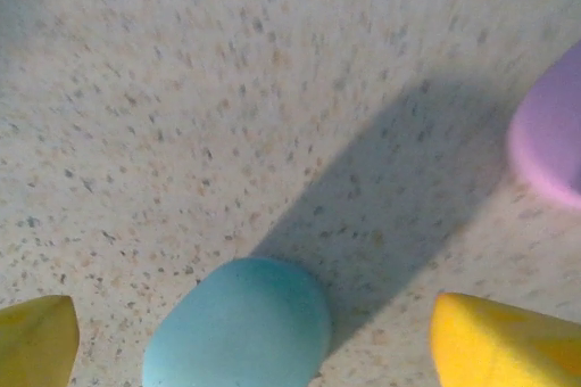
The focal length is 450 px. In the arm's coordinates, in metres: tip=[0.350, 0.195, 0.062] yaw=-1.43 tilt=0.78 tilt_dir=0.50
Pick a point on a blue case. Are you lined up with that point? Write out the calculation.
Blue case: pixel (239, 337)
Spot straight below the gripper: (290, 307)
Gap right in the image ~ -0.014 m
Gap up in the image ~ -0.008 m
Image right, in the arm's axes = (cos(yaw), sin(yaw)) = (cos(-1.43), sin(-1.43)) = (0.140, -0.990)
Image up, in the arm's axes = (-sin(yaw), cos(yaw)) = (0.990, 0.140)
Move = gap right * image right + gap up * image up = -0.014 * (0.140, -0.990) + (-0.008) * (0.990, 0.140) = (-0.010, 0.013) m
New position = tip + move = (0.350, 0.195) + (-0.010, 0.013) = (0.340, 0.208) m
Length of the move = sqrt((-0.010)**2 + 0.013**2) = 0.016 m
Lined up (within 0.02 m)? 0.016 < 0.02, so yes
